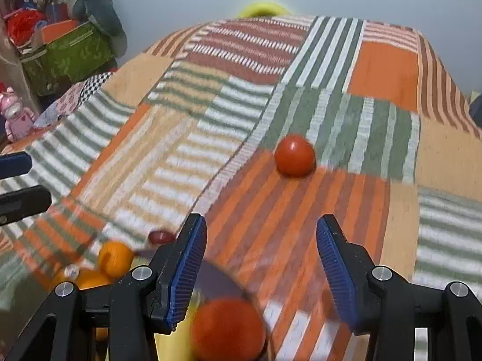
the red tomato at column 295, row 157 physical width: 4.6cm
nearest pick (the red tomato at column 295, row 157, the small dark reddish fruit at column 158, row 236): the small dark reddish fruit
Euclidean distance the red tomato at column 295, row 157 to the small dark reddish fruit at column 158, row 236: 16.6cm
